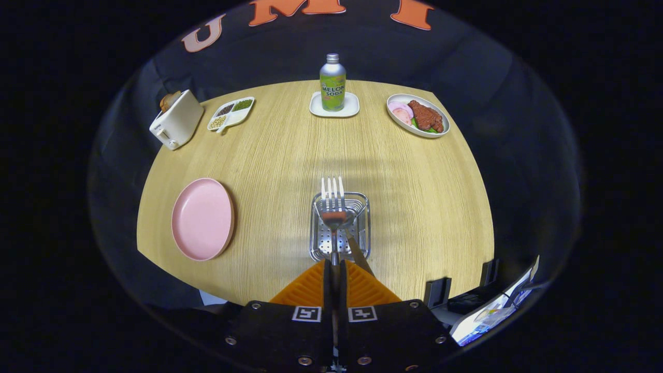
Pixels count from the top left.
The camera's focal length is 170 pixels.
Now find how far the soda bottle at (332, 83) is from pixel (385, 274). A rough figure will do. Spell it out.
Forty-five centimetres.

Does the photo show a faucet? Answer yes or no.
No.

Point to a pink plate.
(201, 218)

